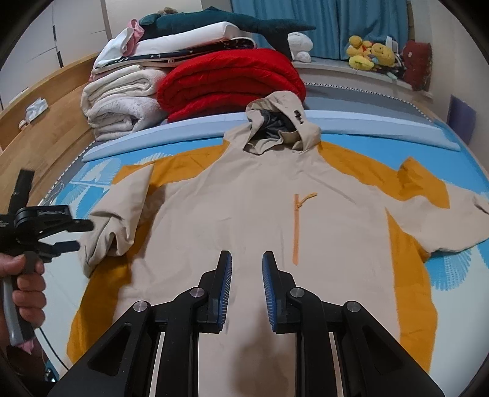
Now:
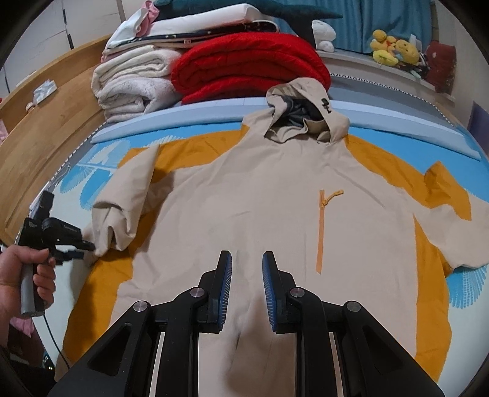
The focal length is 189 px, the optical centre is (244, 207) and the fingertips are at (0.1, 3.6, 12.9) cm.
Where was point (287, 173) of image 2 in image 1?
[264, 181]
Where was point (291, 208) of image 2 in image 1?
[269, 211]
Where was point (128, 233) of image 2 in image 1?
[128, 240]
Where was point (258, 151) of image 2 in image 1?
[238, 163]
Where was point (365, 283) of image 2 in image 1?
[342, 273]
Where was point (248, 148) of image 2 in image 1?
[229, 161]
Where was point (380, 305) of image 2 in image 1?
[359, 292]
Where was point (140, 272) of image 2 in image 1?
[138, 275]
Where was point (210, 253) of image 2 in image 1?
[199, 255]
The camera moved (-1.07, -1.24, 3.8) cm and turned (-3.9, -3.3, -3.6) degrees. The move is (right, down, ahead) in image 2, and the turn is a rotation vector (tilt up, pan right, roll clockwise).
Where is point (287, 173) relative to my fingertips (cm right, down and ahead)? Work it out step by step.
Same point in image 1: (264, 181)
Lens distortion: small
With the camera's turn undone = (264, 181) rotated by (3.9, 3.3, 3.6) degrees = (277, 169)
Shift in x = 277 - 287 = -10 px
Pixels from centre = 277 - 244 = 33 px
Depth = (focal length * move right - pixels from centre * move ahead) / shift = (189 * (-1.07) - 33 * 3.8) / (-10) = (-202.23 - 125.4) / (-10) = -327.63 / (-10) = 32.8 cm
Right of the camera: about 7.5 cm
Down from the camera: about -6.1 cm
From the fingertips = (right, down, depth) - fingertips = (7.5, -6.1, 32.8) - (0.1, 3.6, 12.9) = (7.4, -9.7, 19.9) cm
If I closed now, would that point be between the fingertips? no
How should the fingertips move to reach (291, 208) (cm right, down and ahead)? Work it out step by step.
Same point in image 1: (269, 211)
Lens distortion: too large to triangulate
Depth: about 27.5 cm
Right of the camera = (x - centre x) * depth / focal length = (291 - 244) * 27.5 / 189 = 6.8 cm
Down from the camera = (y - centre y) * depth / focal length = (208 - 207) * 27.5 / 189 = 0.1 cm
From the fingertips = (right, down, depth) - fingertips = (6.8, 0.1, 27.5) - (0.1, 3.6, 12.9) = (6.7, -3.5, 14.6) cm
If I closed now, would that point be between the fingertips? no
